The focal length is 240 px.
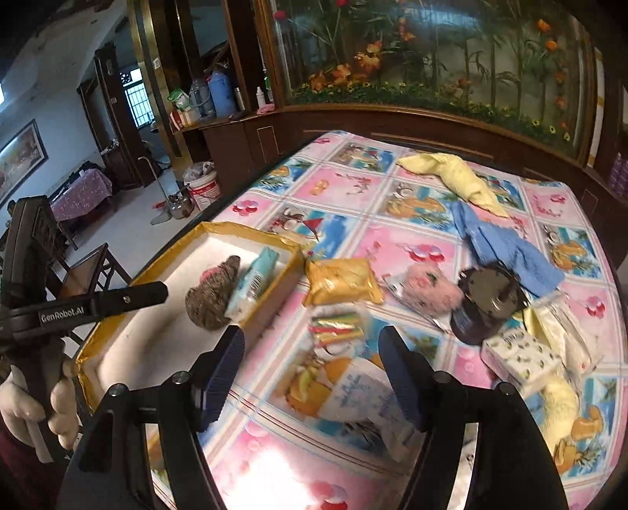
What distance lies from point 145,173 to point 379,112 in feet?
10.992

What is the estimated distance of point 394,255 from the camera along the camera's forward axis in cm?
29.0

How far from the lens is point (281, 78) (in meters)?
1.121

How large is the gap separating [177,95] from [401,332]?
214.7 centimetres

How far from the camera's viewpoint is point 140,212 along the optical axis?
7.365 feet

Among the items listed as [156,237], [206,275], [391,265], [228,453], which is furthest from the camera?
[156,237]

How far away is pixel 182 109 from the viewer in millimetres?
1417

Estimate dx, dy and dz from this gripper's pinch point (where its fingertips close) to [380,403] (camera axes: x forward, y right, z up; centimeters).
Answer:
(4.8, 5.8, -8.1)

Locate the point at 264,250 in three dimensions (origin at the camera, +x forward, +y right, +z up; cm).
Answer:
(26.0, -5.1, 1.7)

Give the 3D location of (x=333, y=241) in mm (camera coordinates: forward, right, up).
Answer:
(324, 29, 33)

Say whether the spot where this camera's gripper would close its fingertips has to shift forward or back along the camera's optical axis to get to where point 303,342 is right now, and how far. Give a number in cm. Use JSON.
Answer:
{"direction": "forward", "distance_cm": 10.1}

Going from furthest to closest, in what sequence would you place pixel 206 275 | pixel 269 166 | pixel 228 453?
pixel 269 166, pixel 206 275, pixel 228 453

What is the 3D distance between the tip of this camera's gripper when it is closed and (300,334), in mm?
112

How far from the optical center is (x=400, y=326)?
226 millimetres

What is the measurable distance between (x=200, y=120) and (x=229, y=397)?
6.128 ft

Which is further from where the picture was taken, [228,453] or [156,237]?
[156,237]

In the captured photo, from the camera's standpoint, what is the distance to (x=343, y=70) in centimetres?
95.9

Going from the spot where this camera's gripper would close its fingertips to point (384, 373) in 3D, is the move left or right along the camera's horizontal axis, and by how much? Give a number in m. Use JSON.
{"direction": "right", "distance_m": 0.064}

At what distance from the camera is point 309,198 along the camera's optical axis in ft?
1.329

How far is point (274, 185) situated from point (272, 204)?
0.060m

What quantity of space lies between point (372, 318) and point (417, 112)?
115.0 cm

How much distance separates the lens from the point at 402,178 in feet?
1.387

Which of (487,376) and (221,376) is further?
(487,376)

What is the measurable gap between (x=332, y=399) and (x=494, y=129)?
128.8cm

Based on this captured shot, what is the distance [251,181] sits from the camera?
47.1 cm

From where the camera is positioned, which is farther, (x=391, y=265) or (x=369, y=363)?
(x=391, y=265)

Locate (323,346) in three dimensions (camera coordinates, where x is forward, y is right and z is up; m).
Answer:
(0.224, 0.012, -0.077)
